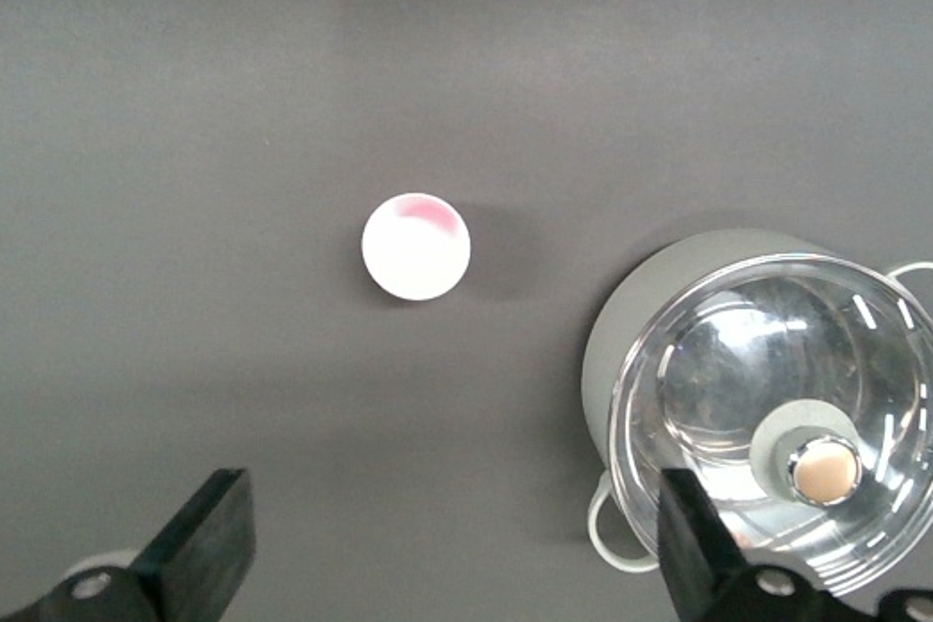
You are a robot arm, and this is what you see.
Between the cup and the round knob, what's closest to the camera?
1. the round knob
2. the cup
1
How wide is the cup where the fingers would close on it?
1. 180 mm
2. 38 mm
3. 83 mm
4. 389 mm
3
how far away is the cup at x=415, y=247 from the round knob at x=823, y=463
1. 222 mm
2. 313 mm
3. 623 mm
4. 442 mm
2
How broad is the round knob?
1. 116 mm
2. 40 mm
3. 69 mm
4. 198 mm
2
